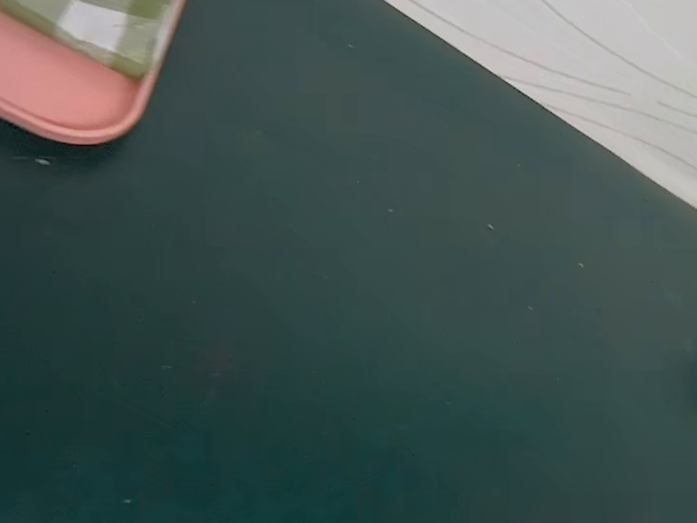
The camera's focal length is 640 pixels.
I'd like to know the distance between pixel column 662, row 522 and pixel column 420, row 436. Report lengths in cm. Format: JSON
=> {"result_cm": 21.2}
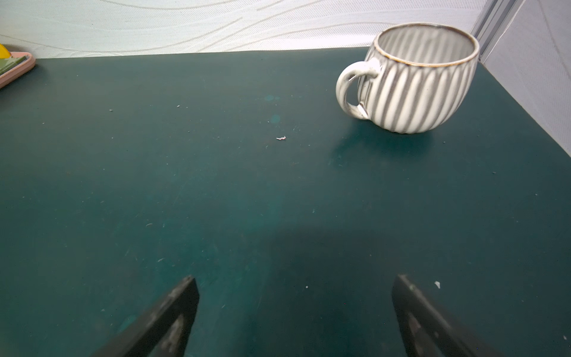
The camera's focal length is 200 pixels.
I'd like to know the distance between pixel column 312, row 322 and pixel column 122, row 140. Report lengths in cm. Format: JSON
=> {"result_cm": 30.0}
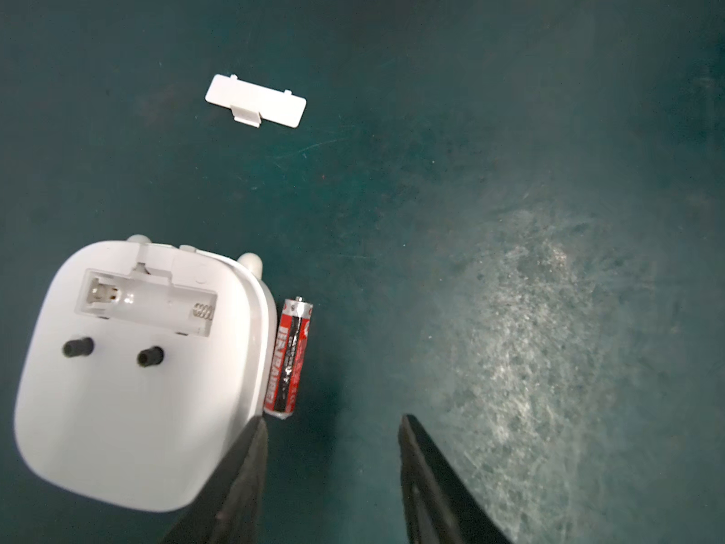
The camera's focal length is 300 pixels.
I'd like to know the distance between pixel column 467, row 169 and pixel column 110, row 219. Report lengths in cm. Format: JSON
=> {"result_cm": 18.9}
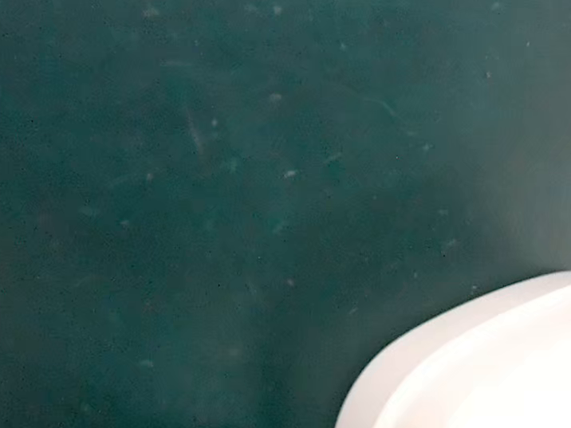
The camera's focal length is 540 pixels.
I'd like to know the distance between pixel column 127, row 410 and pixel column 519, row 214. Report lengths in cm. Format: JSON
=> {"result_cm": 8.5}
